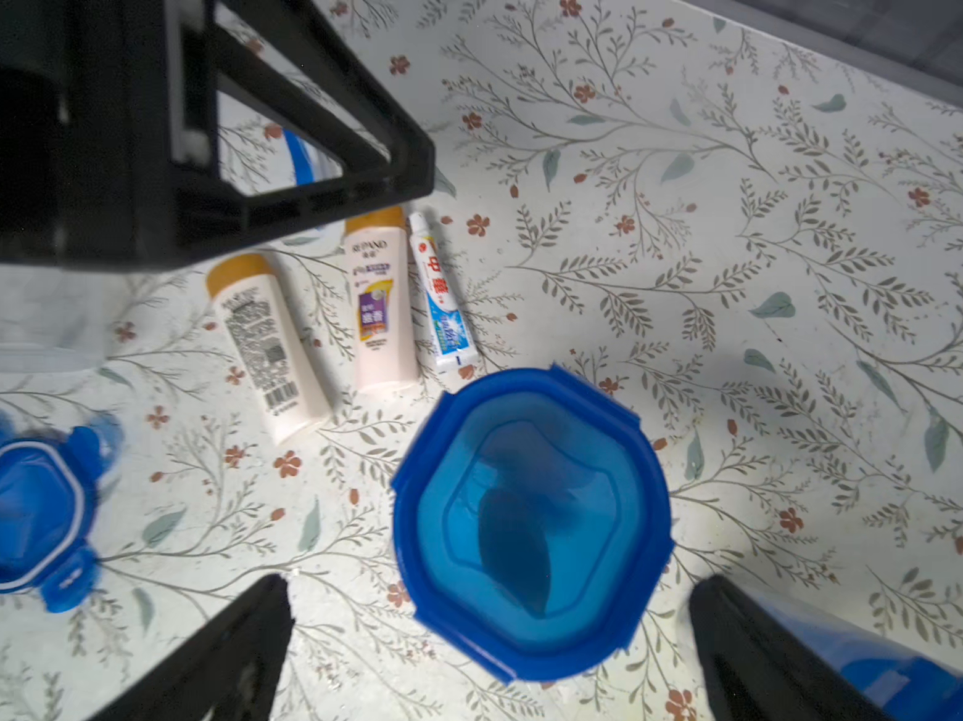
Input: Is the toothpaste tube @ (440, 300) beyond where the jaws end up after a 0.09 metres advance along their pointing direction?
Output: yes
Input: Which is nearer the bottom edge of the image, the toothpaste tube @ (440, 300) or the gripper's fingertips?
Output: the gripper's fingertips
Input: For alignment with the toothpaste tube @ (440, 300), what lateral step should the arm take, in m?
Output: 0.042 to the left
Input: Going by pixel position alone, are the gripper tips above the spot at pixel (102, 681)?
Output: yes
